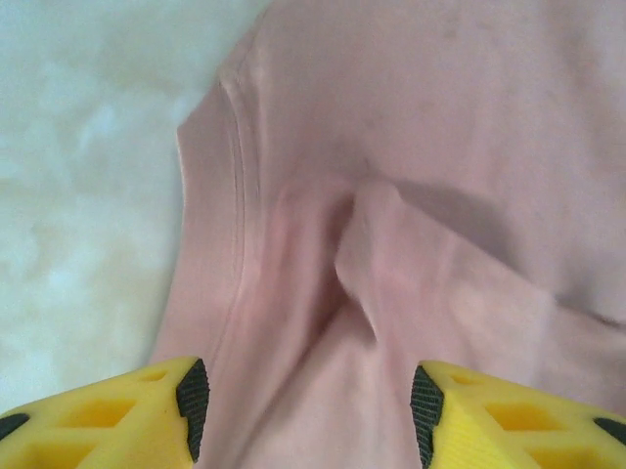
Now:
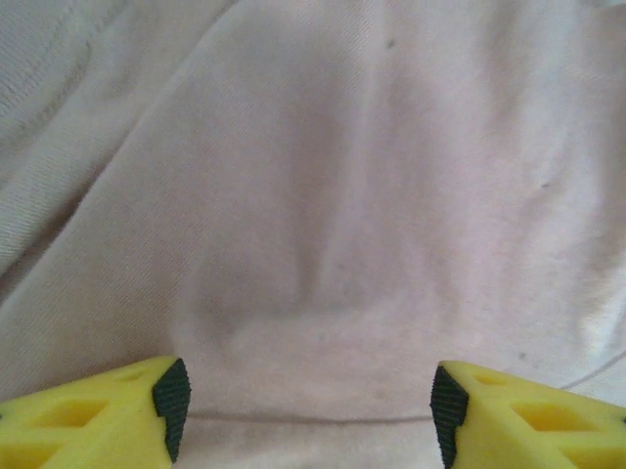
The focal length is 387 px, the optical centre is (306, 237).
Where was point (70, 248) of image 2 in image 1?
out of view
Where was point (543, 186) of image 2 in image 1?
out of view
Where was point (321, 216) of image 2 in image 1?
out of view
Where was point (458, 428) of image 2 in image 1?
on the gripper
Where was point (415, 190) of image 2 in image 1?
out of view
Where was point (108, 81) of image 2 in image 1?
out of view
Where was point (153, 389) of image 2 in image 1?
on the gripper
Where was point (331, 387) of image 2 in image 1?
out of view
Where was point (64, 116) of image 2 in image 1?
out of view
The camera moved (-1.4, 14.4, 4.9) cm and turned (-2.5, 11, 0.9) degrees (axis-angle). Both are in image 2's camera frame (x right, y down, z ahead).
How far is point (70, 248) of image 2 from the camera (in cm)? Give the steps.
In image 1: out of view, so can't triangulate
Estimated depth ≈ 9.6 cm
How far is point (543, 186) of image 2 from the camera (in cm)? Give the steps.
In image 1: out of view, so can't triangulate
Estimated depth ≈ 14.7 cm
